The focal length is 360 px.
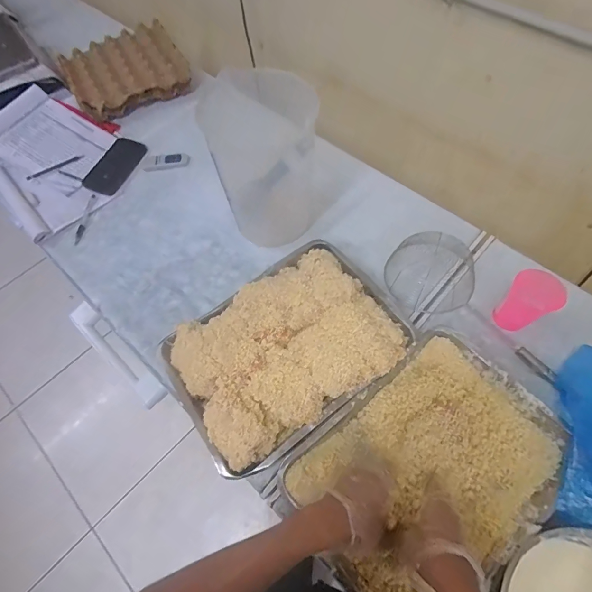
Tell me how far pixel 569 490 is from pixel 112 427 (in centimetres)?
177.1

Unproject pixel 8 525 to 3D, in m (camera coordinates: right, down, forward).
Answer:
(-1.288, 1.029, 1.604)

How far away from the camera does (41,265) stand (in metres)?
1.856

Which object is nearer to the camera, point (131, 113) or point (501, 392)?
point (501, 392)

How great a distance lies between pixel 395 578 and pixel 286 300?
427mm

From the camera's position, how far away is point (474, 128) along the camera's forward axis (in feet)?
2.777

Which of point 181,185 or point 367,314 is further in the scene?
point 181,185

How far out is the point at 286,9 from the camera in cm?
111.5

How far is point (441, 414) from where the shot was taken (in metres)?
0.571

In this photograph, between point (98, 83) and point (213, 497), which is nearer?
point (98, 83)

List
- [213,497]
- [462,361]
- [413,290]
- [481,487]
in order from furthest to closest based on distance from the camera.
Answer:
[213,497], [413,290], [462,361], [481,487]

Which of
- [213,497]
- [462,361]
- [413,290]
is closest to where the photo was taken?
[462,361]

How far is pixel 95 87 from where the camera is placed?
956 mm

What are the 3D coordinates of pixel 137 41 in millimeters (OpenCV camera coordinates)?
(-473, -759, 1071)

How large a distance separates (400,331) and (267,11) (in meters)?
1.085

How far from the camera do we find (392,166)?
108.3 cm

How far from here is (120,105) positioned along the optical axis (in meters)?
0.985

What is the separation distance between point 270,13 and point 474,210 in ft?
2.836

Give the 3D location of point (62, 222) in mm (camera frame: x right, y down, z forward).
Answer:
(-561, -176, 861)

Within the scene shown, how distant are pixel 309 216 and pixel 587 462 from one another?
24.38 inches

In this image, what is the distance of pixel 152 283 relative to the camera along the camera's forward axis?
0.746 m

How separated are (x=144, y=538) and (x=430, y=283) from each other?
138.7 cm

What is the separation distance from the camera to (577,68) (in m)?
0.656
